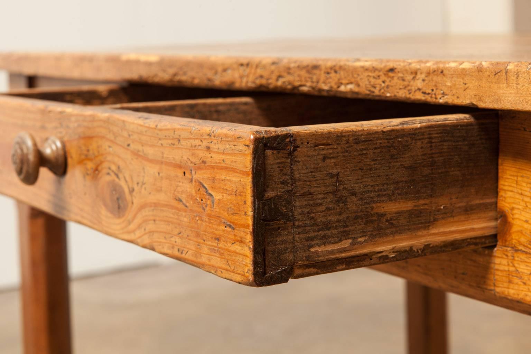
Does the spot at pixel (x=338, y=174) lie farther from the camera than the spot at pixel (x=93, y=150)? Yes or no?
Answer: no
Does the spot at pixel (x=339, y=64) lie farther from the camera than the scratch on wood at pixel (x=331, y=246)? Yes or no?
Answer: yes
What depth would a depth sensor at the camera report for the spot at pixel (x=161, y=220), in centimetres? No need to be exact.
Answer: 87 cm
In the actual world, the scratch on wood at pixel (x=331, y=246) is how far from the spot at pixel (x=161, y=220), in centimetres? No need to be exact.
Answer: 14 cm
